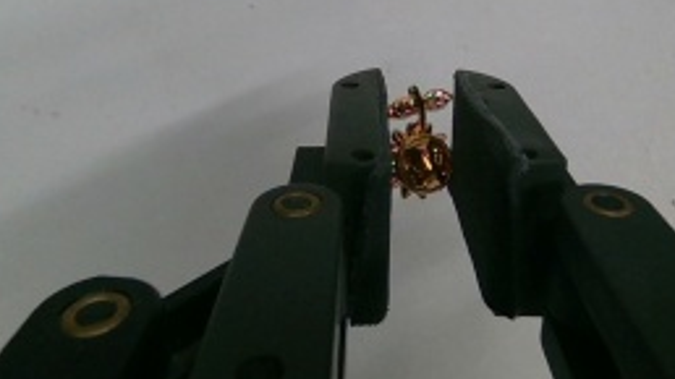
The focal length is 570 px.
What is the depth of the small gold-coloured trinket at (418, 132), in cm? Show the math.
Actual size ≈ 2.0 cm
Opposite edges: (416, 195), (420, 90)
Apparent size = sqrt((420 - 416)^2 + (195 - 90)^2) = 105 px
Distance from the camera = focal length * actual size / apparent size = 570 * 2.0 / 105 = 10.9 cm
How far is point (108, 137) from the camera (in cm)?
12.6
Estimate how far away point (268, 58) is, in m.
0.14
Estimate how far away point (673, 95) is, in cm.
18.6
